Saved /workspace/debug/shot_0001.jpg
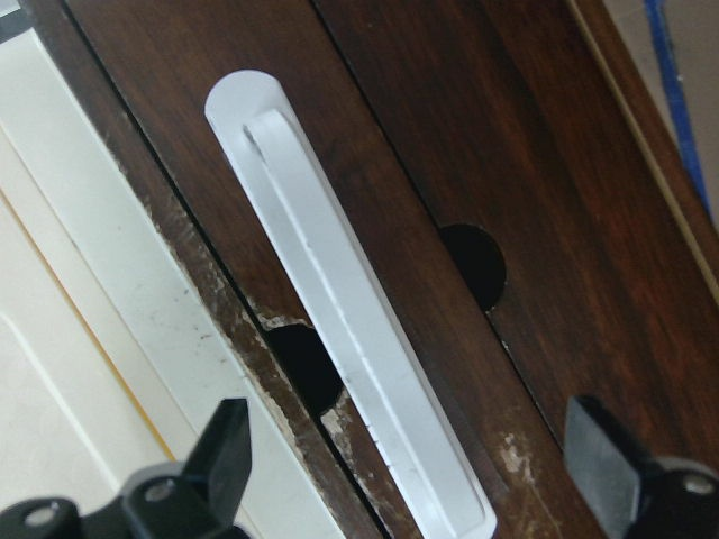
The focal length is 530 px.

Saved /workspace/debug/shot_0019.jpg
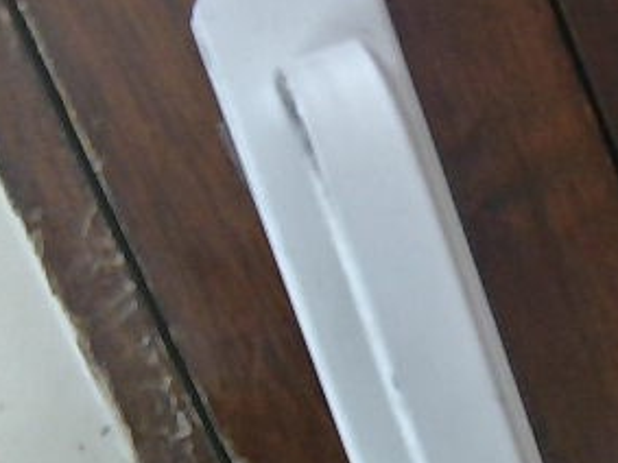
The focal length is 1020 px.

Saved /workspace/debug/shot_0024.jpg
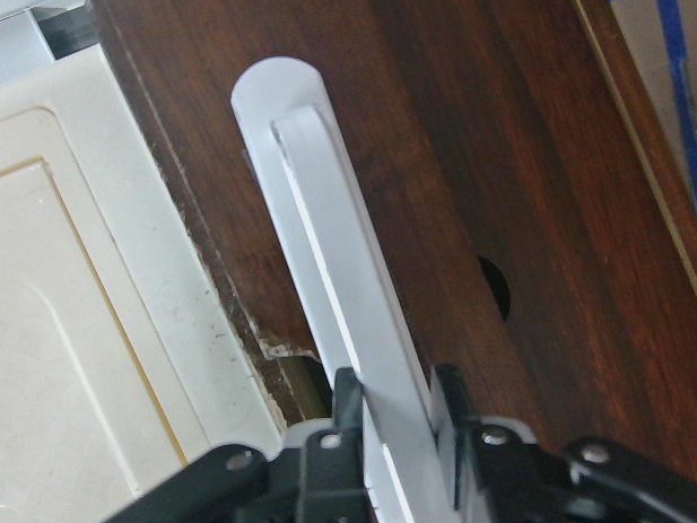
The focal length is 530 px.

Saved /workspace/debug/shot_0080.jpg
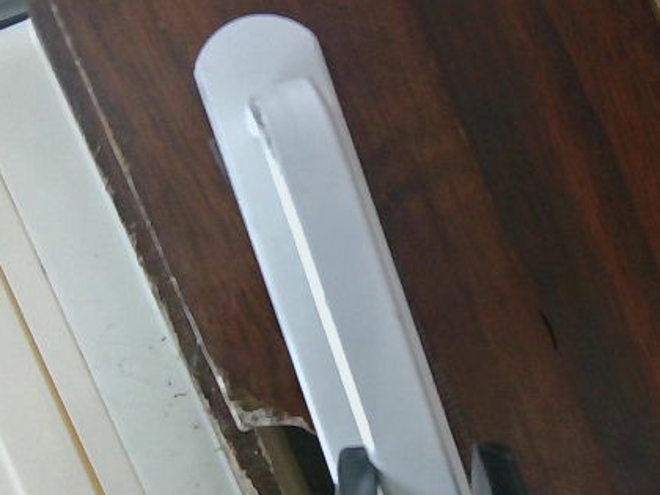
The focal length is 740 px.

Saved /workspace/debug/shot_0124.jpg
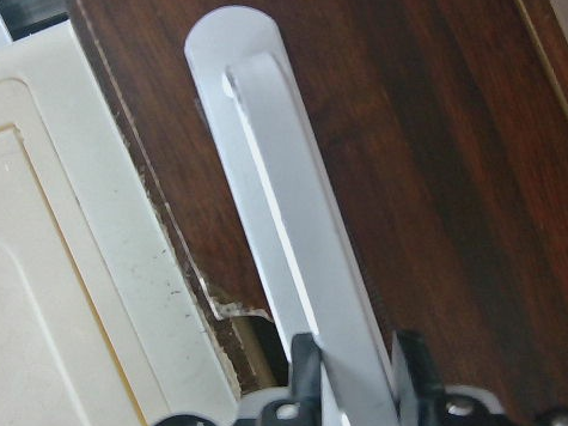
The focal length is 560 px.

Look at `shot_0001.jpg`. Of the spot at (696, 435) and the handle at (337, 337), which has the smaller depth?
handle at (337, 337)

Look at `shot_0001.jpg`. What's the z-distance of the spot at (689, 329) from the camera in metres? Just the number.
0.235

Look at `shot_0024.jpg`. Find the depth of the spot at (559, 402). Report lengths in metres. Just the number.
0.228

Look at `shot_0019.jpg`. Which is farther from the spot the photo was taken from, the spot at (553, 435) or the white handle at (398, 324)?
spot at (553, 435)

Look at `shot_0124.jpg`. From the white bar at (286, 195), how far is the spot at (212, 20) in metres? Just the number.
0.059

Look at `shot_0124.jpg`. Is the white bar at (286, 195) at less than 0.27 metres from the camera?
yes

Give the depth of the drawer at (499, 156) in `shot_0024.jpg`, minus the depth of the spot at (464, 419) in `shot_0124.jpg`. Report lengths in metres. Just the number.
0.122

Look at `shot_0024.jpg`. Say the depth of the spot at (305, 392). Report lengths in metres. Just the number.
0.216

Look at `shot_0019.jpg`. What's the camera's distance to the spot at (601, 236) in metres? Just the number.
0.171

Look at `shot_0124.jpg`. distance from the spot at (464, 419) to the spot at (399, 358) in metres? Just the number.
0.035

